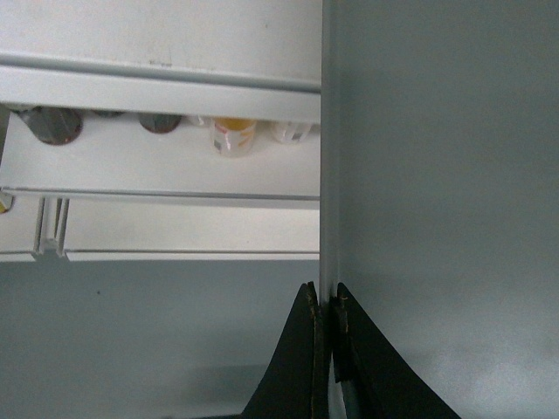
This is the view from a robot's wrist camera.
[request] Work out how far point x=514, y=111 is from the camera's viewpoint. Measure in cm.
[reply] ~13.2 cm
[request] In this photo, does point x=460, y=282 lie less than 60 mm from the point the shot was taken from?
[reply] nope
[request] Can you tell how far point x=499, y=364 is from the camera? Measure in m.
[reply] ~0.110 m
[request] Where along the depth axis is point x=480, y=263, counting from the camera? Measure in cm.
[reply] ~11.6 cm
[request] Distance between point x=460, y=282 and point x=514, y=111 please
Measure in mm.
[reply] ~71 mm
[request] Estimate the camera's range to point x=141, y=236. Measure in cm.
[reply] ~75.7 cm
